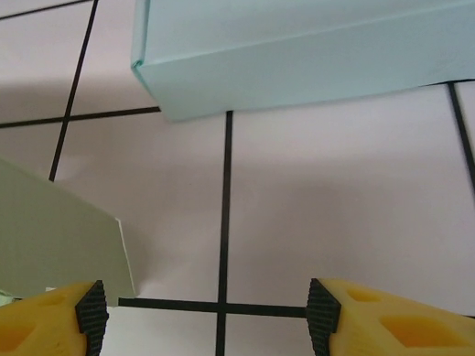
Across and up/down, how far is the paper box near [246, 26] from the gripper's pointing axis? Right: 1.8 cm; up: 5.8 cm.
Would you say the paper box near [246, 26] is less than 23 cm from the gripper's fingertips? Yes.
